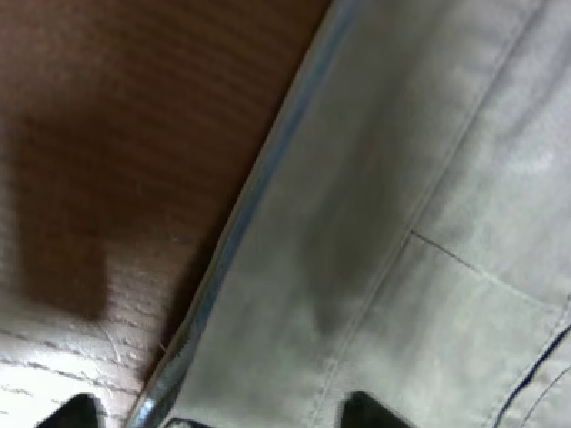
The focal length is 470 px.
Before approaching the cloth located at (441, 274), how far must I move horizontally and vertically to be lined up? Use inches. 2.2in right, then 0.6in up.
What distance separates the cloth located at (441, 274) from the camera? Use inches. 4.6in.
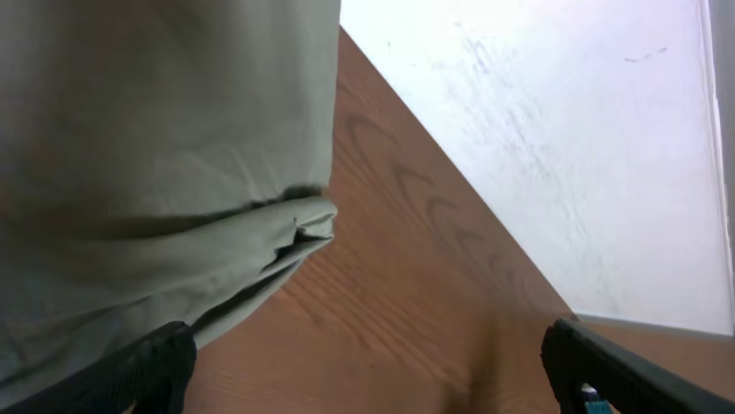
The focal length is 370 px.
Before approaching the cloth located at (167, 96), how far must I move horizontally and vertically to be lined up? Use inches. 4.6in left, then 1.4in up.
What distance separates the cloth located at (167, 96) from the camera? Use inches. 8.3in.
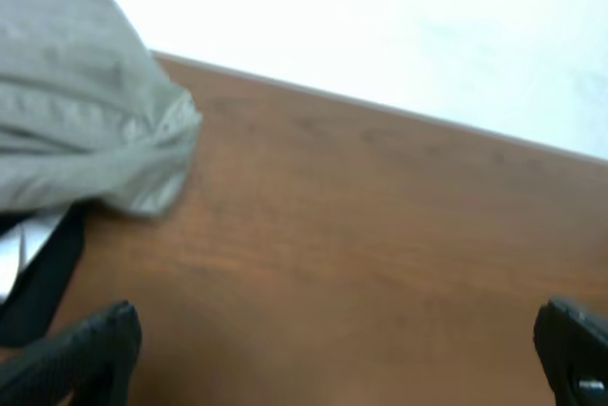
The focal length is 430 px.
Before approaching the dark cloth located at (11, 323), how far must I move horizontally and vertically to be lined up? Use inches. 7.3in left, then 4.3in down.
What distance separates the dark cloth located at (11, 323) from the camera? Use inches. 9.3in.
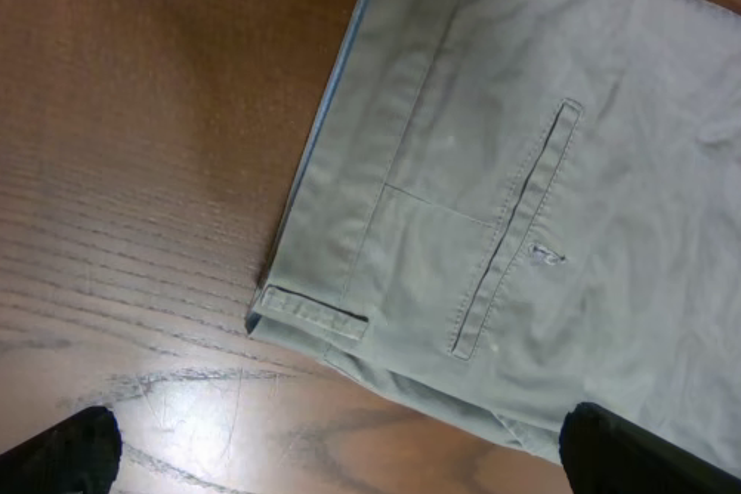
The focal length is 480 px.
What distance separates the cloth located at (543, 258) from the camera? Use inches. 9.7in.
